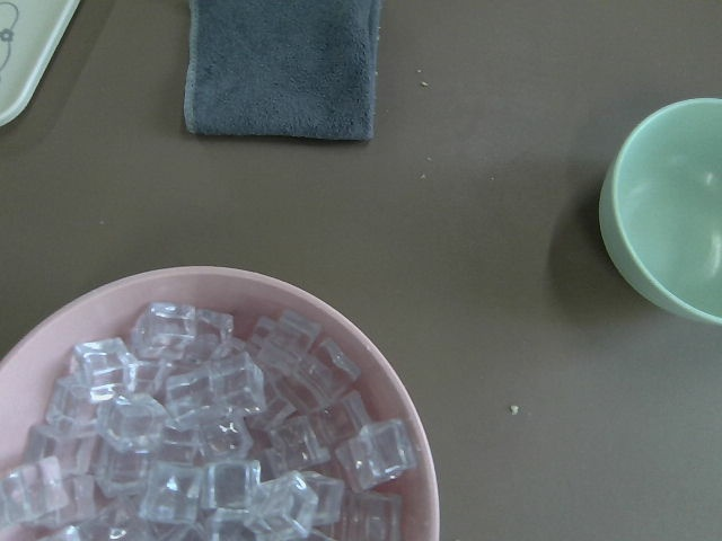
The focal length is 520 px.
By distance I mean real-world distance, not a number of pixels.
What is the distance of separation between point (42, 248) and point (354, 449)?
238 mm

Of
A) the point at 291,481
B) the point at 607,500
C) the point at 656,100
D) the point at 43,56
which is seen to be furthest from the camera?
the point at 656,100

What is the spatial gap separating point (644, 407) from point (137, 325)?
0.298 meters

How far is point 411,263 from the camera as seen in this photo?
33.6 centimetres

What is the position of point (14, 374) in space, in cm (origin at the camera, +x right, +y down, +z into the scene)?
(-15.1, 4.6, 22.5)

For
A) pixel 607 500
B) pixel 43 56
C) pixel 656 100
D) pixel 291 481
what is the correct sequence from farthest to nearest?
pixel 656 100
pixel 43 56
pixel 607 500
pixel 291 481

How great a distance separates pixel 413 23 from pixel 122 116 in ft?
0.695

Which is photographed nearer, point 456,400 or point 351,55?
point 456,400

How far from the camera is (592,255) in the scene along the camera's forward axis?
0.342 meters

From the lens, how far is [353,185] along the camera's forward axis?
0.346 meters

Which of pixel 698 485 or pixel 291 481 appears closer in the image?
pixel 291 481

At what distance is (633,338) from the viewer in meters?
0.331

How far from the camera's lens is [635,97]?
0.367 m

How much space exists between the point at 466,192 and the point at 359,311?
108mm

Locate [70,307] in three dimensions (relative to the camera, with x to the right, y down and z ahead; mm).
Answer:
(-126, 16, 224)

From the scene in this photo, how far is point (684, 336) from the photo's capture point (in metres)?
0.332

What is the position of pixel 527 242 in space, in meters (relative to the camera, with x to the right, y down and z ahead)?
(0.108, -0.017, 0.342)

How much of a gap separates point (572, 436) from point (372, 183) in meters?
0.202

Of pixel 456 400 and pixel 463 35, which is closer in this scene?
pixel 456 400

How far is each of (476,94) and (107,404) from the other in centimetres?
29.7

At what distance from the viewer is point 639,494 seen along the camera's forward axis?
311 mm

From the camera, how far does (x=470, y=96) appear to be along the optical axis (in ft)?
1.191

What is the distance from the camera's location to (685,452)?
31.7cm
